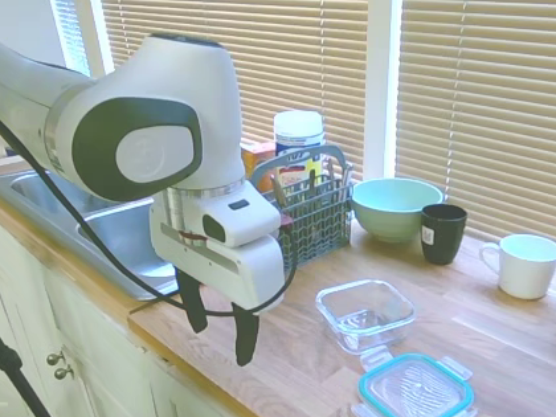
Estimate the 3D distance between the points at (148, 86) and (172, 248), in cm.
21.9
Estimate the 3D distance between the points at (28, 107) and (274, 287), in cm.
26.5
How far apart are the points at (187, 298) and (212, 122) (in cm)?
24.8
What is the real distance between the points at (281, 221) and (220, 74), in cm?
14.6
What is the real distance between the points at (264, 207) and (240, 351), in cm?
18.0
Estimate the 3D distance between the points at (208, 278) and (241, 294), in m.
0.057
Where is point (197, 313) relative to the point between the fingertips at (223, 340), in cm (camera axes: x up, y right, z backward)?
3.4, -3.3, -0.6
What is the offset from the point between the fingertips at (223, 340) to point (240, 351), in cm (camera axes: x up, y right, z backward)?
-0.7, 3.0, 4.3
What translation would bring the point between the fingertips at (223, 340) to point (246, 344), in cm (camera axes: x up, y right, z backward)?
0.0, 3.7, 4.2
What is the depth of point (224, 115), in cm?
47.1
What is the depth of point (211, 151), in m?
0.477
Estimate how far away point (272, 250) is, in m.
0.512
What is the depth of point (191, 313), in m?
0.643
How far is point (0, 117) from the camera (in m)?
0.438
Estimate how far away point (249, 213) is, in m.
0.499
